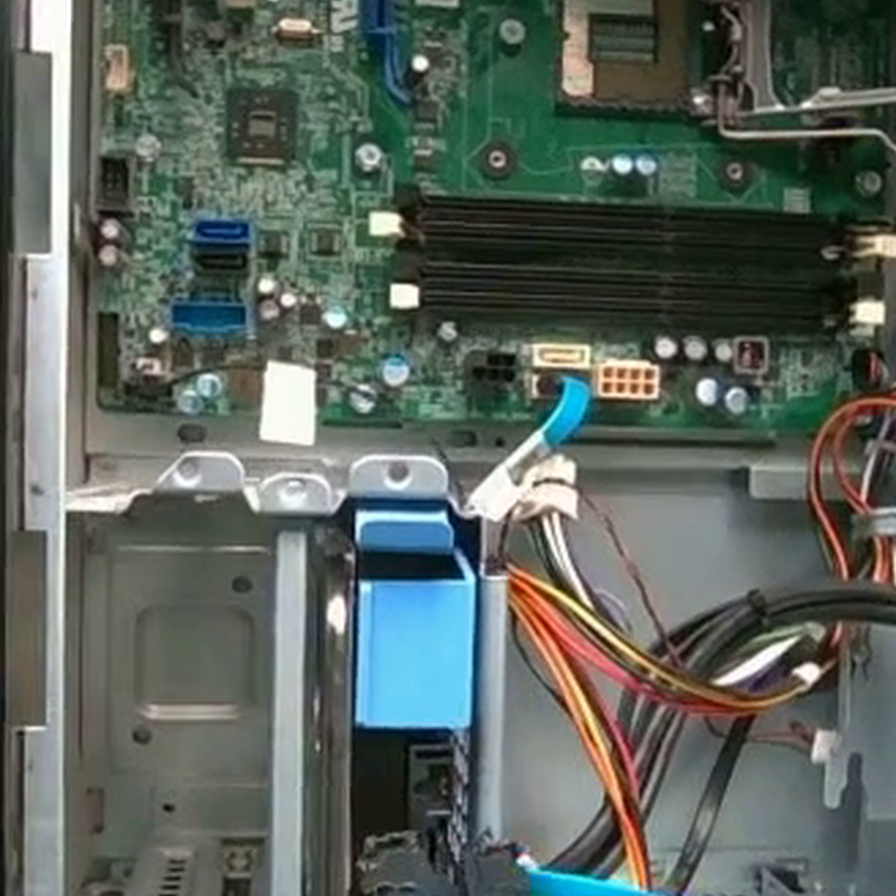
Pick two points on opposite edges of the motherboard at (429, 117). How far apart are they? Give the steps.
Physical span ≈ 23.3 cm
Edge pixels: (103, 104), (870, 135)
Span in the image = √((870 − 103)² + (135 − 104)²) = 768 px
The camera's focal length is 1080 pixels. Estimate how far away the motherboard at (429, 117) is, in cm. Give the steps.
Distance from the camera = focal length × physical span / span in the image = 1080 × 23.3 / 768 = 32.8 cm
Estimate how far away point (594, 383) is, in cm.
33.1
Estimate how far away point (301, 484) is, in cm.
18.9
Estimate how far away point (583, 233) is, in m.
0.33
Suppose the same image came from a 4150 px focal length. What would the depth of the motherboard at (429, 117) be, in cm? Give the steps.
Distance from the camera = focal length × physical span / span in the image = 4150 × 23.3 / 768 = 125.9 cm
